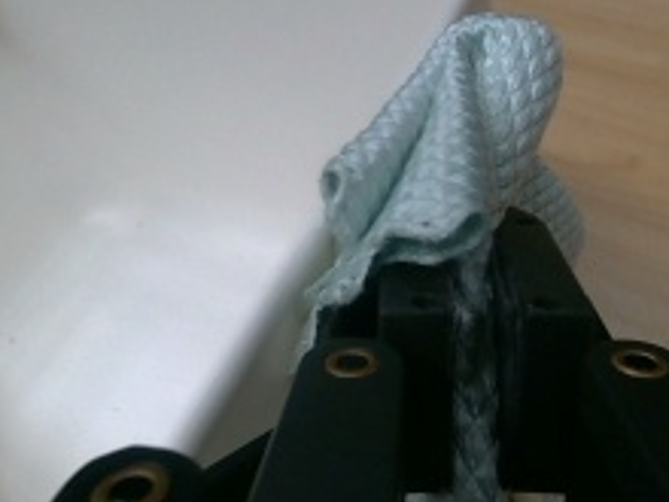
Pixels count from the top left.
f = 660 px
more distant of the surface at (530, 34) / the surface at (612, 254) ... surface at (612, 254)
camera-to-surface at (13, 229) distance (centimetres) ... 32
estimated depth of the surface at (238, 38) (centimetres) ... 22
